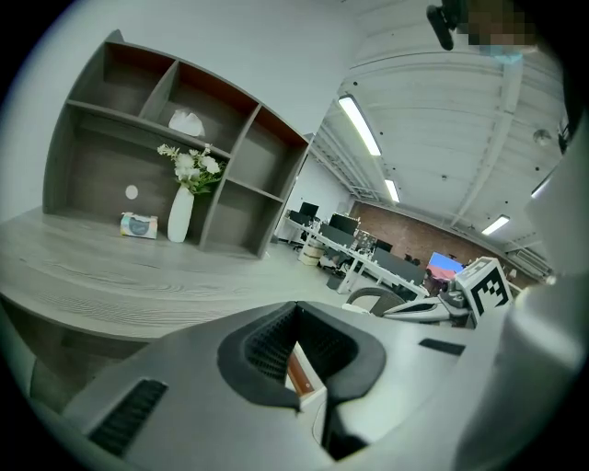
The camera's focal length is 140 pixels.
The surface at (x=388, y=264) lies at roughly 185.1cm from the camera.
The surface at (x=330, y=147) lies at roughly 318.7cm from the camera.
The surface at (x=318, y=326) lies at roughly 7.3cm from the camera.
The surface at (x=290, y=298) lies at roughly 41.0cm from the camera.
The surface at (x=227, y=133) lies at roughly 42.8cm from the camera.
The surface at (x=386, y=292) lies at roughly 113.7cm from the camera.
